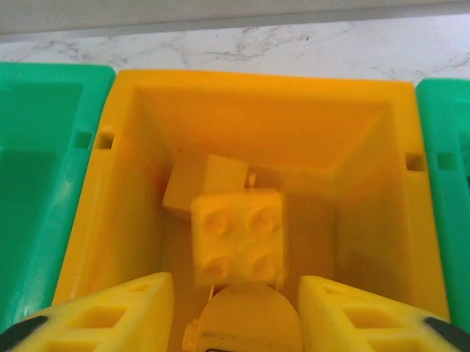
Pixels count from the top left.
How big is the gap between the gripper tips and the yellow-orange bin at pixel column 257, row 103?
About 7 centimeters.

